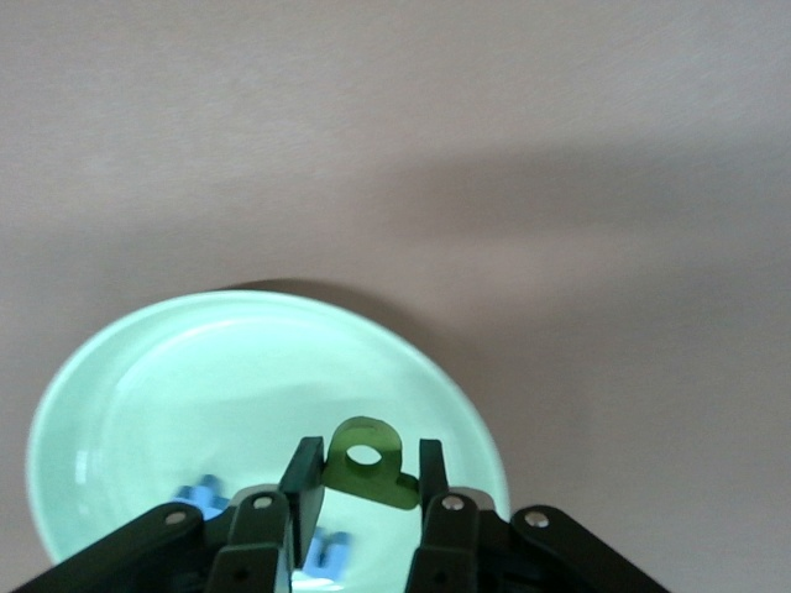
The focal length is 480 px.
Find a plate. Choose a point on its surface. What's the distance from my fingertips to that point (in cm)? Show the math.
Where the fingertips would meet: pixel (369, 482), depth: about 16.4 cm
Plate: pixel (204, 383), depth: about 20.8 cm
Forward = object depth - fingertip depth = 20.8 - 16.4 = 4.4 cm
Right of the fingertips: about -7.4 cm
Down from the fingertips: about -2.7 cm
Total distance = sqrt(forward^2 + right^2 + down^2) = sqrt(4.4^2 + (-7.4)^2 + (-2.7)^2) = 9.0 cm
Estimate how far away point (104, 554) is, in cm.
9.6
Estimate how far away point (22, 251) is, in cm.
19.9
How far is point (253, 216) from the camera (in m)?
0.191
